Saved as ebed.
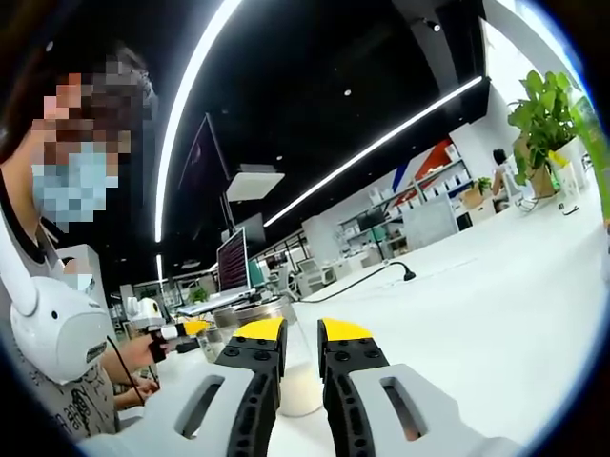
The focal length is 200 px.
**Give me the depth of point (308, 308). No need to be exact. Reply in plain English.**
Relative to the camera, point (308, 308) sits at a depth of 66 centimetres.

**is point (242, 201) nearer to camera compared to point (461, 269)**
No.

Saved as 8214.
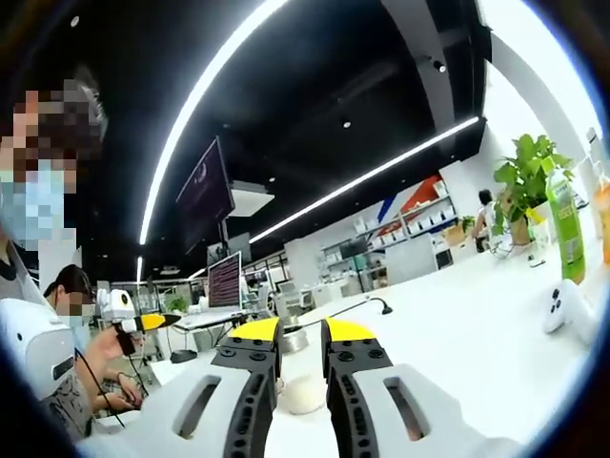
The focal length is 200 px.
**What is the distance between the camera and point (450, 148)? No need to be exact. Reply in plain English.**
The camera sees point (450, 148) at a depth of 363 centimetres.

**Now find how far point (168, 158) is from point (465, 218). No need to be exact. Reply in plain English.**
Point (168, 158) lies at a distance from point (465, 218) of about 400 centimetres.

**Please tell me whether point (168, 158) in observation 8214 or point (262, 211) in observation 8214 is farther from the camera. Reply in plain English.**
Out of point (168, 158) in observation 8214 and point (262, 211) in observation 8214, the one further from the camera is point (262, 211) in observation 8214.

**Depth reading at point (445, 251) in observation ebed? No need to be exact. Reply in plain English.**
The camera sees point (445, 251) in observation ebed at a depth of 60 centimetres.

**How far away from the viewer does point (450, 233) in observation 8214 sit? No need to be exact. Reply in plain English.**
The camera is separated from point (450, 233) in observation 8214 by 230 centimetres.

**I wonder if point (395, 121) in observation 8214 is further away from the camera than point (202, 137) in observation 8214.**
Yes.

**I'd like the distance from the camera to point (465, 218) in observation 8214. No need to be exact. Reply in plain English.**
The depth at point (465, 218) in observation 8214 is 228 centimetres.

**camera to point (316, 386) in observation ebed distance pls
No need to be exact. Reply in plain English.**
As far as I can tell, point (316, 386) in observation ebed is 18 centimetres from the camera.

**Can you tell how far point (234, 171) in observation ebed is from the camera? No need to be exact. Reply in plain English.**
The depth of point (234, 171) in observation ebed is 321 centimetres.

